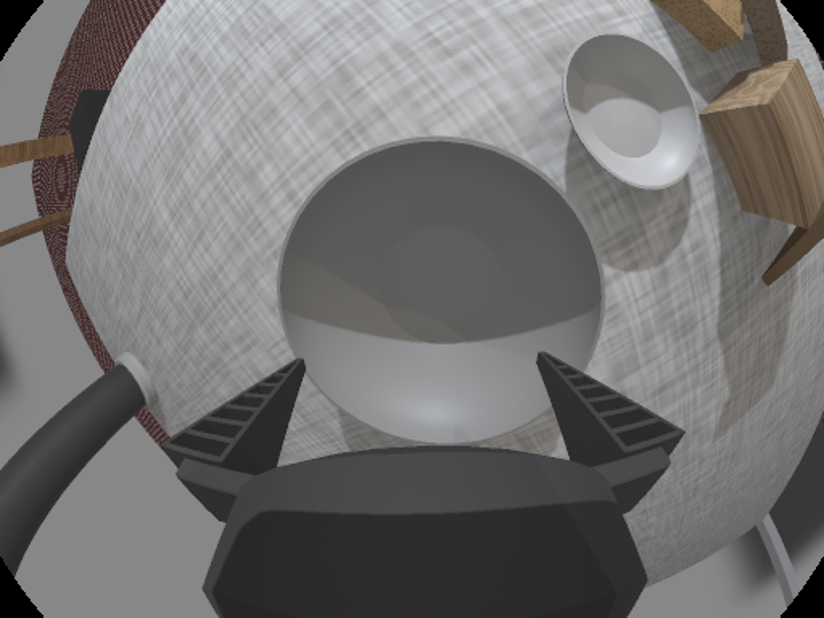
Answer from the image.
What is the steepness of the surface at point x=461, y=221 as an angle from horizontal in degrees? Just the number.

31

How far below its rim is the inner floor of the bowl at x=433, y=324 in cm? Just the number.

4.7

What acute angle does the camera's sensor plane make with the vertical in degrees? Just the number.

65

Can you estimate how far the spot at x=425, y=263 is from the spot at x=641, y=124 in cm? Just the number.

15.4

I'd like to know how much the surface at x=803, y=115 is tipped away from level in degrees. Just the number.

0

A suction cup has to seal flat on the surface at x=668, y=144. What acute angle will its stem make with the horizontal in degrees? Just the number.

56

